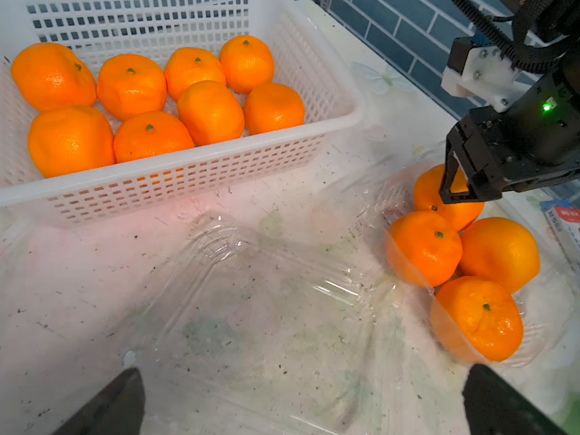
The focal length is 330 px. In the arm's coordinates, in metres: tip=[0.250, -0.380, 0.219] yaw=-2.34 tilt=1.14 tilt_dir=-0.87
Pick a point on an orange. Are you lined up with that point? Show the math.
Orange: at (54, 79)
Spot straight below the gripper: (245, 424)
Offset right in the image ≈ -0.224 m
Offset up in the image ≈ 0.260 m
Image right, in the arm's axes = (cos(yaw), sin(yaw)) = (cos(-2.34), sin(-2.34)) = (-0.696, -0.718)
Image up, in the arm's axes = (-sin(yaw), cos(yaw)) = (0.718, -0.696)
Move = offset right * image right + offset up * image up = -0.224 * (-0.696, -0.718) + 0.260 * (0.718, -0.696) = (0.343, -0.020) m
New position = tip + move = (0.250, -0.380) + (0.343, -0.020) = (0.593, -0.400) m
Length of the move = sqrt(0.343^2 + (-0.020)^2) = 0.344 m
Lined up (within 0.02 m)? 0.344 >= 0.02, so no
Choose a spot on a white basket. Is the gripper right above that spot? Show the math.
White basket: at (147, 19)
Spot straight below the gripper: (245, 424)
Offset right in the image ≈ -0.171 m
Offset up in the image ≈ 0.389 m
Image right, in the arm's axes = (cos(yaw), sin(yaw)) = (cos(-2.34), sin(-2.34)) = (-0.696, -0.718)
Image up, in the arm's axes = (-sin(yaw), cos(yaw)) = (0.718, -0.696)
Move = offset right * image right + offset up * image up = -0.171 * (-0.696, -0.718) + 0.389 * (0.718, -0.696) = (0.398, -0.148) m
New position = tip + move = (0.250, -0.380) + (0.398, -0.148) = (0.648, -0.528) m
Length of the move = sqrt(0.398^2 + (-0.148)^2) = 0.425 m
Lined up (within 0.02 m)? 0.425 >= 0.02, so no
